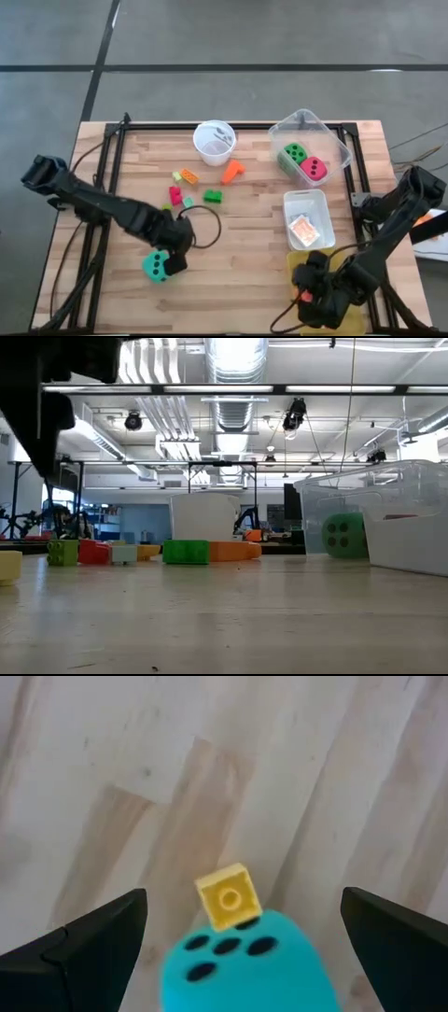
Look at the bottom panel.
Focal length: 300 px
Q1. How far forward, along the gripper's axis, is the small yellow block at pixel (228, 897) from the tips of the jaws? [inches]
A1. 2.6 inches

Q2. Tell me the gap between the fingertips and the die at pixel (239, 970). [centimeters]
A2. 5.4 centimeters

